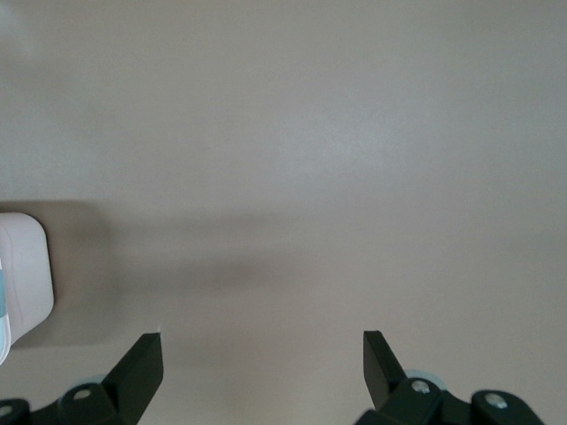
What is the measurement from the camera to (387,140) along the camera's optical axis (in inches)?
22.14

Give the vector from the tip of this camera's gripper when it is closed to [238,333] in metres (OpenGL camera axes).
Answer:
(-0.072, -0.152, -0.443)

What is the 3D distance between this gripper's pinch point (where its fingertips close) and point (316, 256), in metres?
0.429

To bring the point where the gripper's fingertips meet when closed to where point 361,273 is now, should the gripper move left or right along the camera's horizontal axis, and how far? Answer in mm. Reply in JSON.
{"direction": "right", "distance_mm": 140}

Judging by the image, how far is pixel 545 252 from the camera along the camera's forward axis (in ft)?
1.905

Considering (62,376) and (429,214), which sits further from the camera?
(62,376)

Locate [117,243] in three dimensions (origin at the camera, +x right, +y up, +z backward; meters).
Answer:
(-0.292, -0.052, -0.591)

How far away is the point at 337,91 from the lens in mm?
554

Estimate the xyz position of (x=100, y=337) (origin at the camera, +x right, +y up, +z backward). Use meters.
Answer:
(-0.333, -0.223, -0.612)

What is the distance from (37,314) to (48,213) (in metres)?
0.168

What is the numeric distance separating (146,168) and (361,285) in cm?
41.6

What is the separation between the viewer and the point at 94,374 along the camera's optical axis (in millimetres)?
620

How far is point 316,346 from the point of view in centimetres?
60.7

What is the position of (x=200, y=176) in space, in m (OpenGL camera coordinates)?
(-0.142, 0.063, -0.575)

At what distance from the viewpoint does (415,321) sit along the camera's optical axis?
59.9 centimetres

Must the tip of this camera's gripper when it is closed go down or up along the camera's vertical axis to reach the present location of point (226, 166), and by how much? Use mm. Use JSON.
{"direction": "up", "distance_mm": 138}

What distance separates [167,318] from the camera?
23.83 inches

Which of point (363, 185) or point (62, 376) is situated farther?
point (62, 376)

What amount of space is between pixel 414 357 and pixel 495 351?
145 millimetres

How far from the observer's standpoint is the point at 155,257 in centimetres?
59.3

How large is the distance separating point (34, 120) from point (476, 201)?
0.751 meters

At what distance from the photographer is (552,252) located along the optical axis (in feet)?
1.904

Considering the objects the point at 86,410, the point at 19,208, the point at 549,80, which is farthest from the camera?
the point at 19,208

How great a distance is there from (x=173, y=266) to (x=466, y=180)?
1.702ft

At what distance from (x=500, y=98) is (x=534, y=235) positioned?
0.782 feet

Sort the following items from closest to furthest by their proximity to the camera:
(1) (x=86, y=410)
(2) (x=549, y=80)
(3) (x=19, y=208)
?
(1) (x=86, y=410) < (2) (x=549, y=80) < (3) (x=19, y=208)
